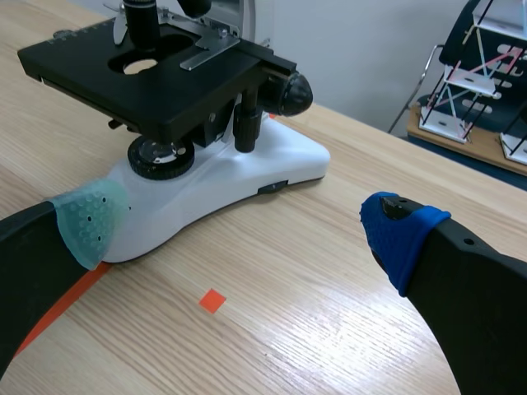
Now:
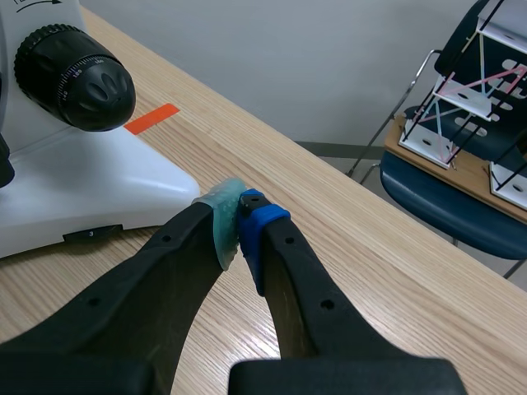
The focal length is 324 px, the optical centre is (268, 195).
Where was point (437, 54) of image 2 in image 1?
[440, 48]
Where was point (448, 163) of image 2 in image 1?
[464, 138]
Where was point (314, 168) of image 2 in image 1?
[386, 139]
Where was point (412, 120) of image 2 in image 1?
[427, 106]
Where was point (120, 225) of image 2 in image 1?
[287, 181]
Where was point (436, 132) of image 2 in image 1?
[449, 113]
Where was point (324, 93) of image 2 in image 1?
[343, 95]
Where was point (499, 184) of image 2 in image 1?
[511, 150]
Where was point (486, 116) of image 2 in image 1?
[492, 93]
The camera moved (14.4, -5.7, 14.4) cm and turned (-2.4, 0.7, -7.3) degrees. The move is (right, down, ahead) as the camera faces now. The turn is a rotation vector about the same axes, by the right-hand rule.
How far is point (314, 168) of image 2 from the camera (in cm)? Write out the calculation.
Match in image 1: (386, 139)
Lens distortion: small
Corrected for the turn = (386, 139) rotated by (2.4, -0.7, 7.3) degrees = (389, 141)
Shift in x = 389 − 314 = 75 px
Pixels from centre = 389 − 268 = 121 px
Depth = (focal length × move right − pixels from centre × move ahead) ÷ shift = (324 × 14.4 − 121 × 14.4) ÷ 75 = (4665.6 − 1742.4) ÷ 75 = 2923.2 ÷ 75 = 39.0 cm
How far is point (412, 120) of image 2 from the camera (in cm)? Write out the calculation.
Match in image 1: (427, 106)
Lens distortion: small
Corrected for the turn = (427, 106) rotated by (2.4, -0.7, 7.3) degrees = (435, 113)
Shift in x = 435 − 412 = 23 px
Pixels from centre = 435 − 268 = 167 px
Depth = (focal length × move right − pixels from centre × move ahead) ÷ shift = (324 × 14.4 − 167 × 14.4) ÷ 23 = (4665.6 − 2404.8) ÷ 23 = 2260.8 ÷ 23 = 98.3 cm
